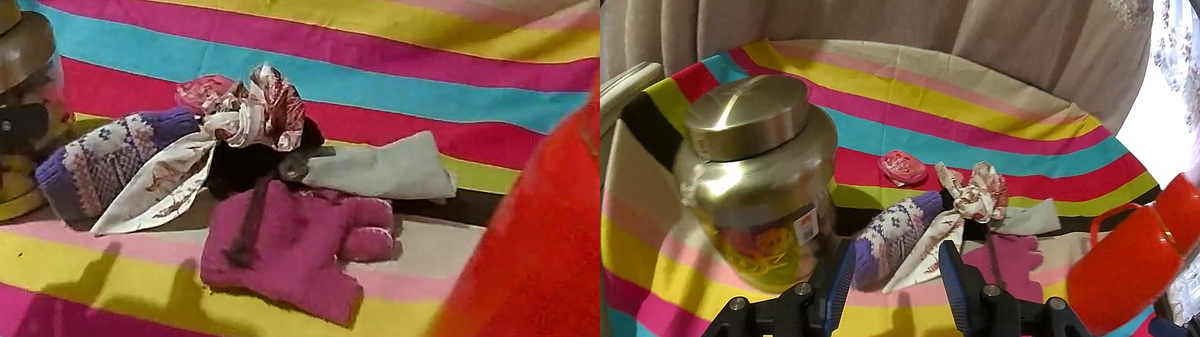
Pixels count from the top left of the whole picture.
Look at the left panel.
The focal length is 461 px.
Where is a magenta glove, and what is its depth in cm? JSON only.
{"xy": [293, 244], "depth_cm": 30.0}
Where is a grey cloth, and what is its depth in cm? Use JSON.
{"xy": [390, 169], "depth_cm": 31.4}
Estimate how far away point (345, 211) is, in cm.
31.3
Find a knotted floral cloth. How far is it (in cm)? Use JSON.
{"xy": [241, 117], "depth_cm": 30.7}
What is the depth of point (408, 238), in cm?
32.0
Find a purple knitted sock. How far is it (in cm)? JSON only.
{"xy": [107, 162], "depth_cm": 31.9}
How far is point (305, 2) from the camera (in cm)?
47.6
